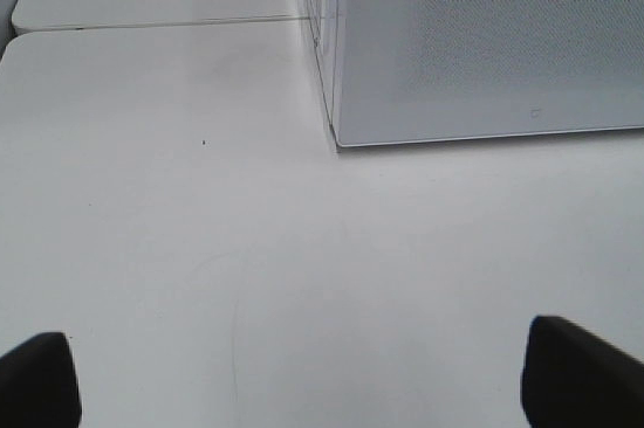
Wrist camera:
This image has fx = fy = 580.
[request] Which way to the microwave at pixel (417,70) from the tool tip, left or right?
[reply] Right
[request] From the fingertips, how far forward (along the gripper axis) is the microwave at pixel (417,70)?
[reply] About 38.8 centimetres
